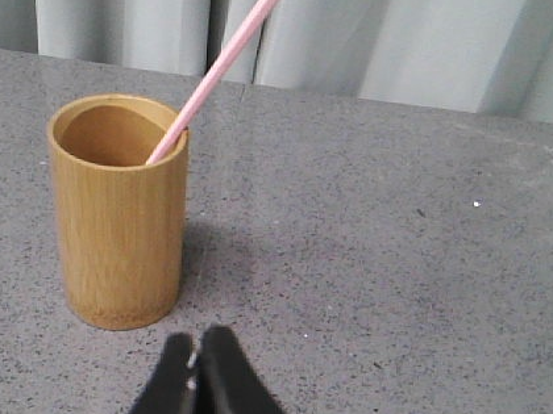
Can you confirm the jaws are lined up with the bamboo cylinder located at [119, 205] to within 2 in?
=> no
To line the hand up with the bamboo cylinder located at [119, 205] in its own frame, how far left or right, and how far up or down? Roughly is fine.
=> 5 cm left; 5 cm down.
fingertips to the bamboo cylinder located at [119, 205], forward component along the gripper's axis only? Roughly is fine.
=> 23 cm forward.
